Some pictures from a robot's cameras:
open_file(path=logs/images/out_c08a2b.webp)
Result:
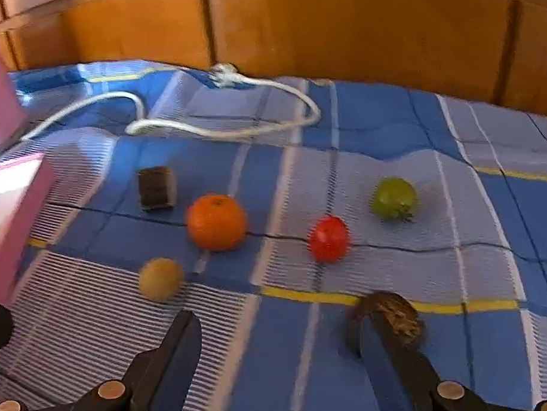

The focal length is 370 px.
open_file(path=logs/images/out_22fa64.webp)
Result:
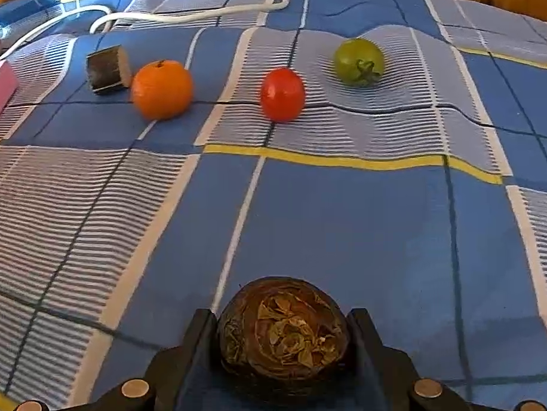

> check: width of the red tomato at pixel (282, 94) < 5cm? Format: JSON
{"estimate": true}
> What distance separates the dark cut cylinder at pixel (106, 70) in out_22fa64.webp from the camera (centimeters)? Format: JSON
{"estimate_cm": 22.1}
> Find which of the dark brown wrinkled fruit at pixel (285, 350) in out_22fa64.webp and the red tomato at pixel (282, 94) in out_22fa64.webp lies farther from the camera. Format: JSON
{"estimate": "red tomato"}
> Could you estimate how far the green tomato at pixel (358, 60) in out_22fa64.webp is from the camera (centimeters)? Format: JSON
{"estimate_cm": 20.4}
